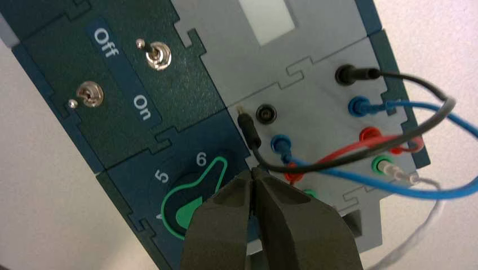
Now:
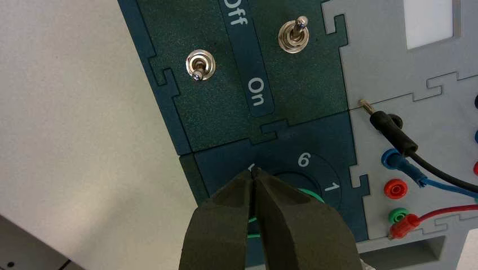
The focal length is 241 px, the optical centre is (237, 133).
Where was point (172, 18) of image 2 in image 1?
[59, 61]
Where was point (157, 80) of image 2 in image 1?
[61, 114]
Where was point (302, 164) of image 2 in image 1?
[201, 164]
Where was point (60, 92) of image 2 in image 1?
[20, 139]
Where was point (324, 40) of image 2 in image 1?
[185, 53]
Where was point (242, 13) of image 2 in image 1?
[112, 45]
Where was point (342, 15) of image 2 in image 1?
[194, 29]
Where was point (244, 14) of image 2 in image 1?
[114, 46]
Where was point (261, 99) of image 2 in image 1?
[148, 113]
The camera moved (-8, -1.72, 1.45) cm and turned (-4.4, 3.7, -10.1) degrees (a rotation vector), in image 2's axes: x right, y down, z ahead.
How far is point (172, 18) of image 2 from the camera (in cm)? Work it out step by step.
Same point in image 1: (59, 61)
Lens distortion: small
With the camera's turn undone = (59, 61) rotated by (4.4, -3.7, 10.1) degrees = (46, 2)
Disparity in x = 46 - 172 = -126 px
Pixels from centre = 46 - 237 = -191 px
Depth = (focal length * move right - pixels from centre * move ahead) / disparity = (241 * (-8) - (-191) * 1.45) / (-126) = (-1928 - (-276.95)) / (-126) = -1651.05 / (-126) = 13.1 cm
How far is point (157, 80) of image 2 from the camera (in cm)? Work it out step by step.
Same point in image 1: (61, 114)
Lens distortion: small
With the camera's turn undone = (61, 114) rotated by (4.4, -3.7, 10.1) degrees = (41, 60)
Disparity in x = 41 - 157 = -116 px
Pixels from centre = 41 - 237 = -196 px
Depth = (focal length * move right - pixels from centre * move ahead) / disparity = (241 * (-8) - (-196) * 1.45) / (-116) = (-1928 - (-284.2)) / (-116) = -1643.8 / (-116) = 14.2 cm
